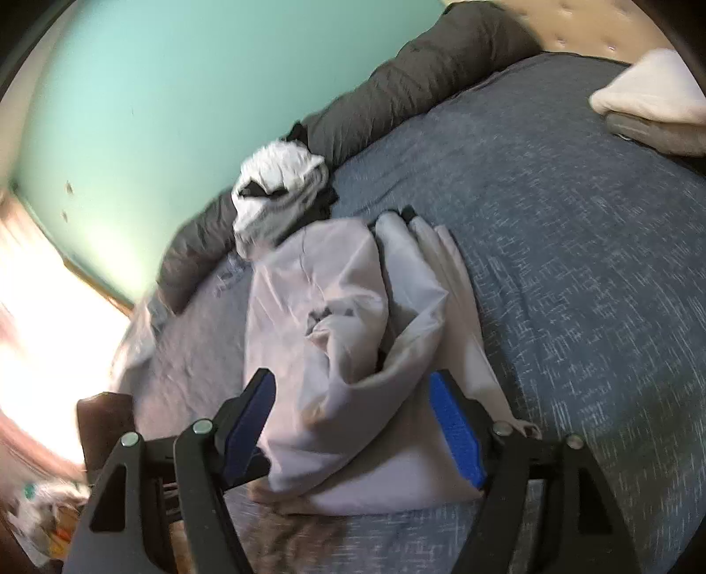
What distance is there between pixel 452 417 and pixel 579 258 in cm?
19.1

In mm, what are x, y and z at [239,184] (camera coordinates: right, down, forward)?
(-384, -405, 802)

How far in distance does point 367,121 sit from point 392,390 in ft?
2.377

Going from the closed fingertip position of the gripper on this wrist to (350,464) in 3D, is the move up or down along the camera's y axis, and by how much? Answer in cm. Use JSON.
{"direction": "down", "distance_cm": 8.0}

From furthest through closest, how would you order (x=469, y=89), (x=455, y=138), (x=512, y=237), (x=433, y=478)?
(x=469, y=89), (x=455, y=138), (x=512, y=237), (x=433, y=478)

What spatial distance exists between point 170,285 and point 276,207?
2.042 feet

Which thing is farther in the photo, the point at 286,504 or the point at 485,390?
the point at 286,504

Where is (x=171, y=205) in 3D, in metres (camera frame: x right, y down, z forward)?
(-0.909, -0.490, 1.078)

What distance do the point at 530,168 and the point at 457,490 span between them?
0.352 meters

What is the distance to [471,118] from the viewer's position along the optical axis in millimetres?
435

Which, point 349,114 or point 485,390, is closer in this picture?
point 485,390

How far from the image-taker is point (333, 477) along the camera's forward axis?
0.174 meters

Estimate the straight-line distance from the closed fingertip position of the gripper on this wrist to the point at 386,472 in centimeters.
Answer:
8.3

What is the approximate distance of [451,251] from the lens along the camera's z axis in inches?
9.64

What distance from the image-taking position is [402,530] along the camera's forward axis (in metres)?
0.134

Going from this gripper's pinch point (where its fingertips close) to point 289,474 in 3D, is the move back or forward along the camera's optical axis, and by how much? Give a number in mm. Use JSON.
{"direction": "forward", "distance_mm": 32}

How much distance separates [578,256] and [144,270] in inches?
73.98

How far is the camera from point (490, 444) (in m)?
0.066

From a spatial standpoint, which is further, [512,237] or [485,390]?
[512,237]

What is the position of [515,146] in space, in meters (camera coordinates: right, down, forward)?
(0.239, -0.232, 0.298)

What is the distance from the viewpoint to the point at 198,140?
88.2cm

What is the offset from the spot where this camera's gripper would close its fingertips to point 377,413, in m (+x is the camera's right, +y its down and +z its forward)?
(0.014, 0.029, 0.025)

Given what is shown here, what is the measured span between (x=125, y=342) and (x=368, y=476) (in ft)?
5.395

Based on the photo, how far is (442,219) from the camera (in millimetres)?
317

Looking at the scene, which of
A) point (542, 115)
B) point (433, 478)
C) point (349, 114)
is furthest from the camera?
point (349, 114)

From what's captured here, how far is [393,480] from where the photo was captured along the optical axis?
15.0cm

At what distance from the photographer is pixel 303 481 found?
163 mm
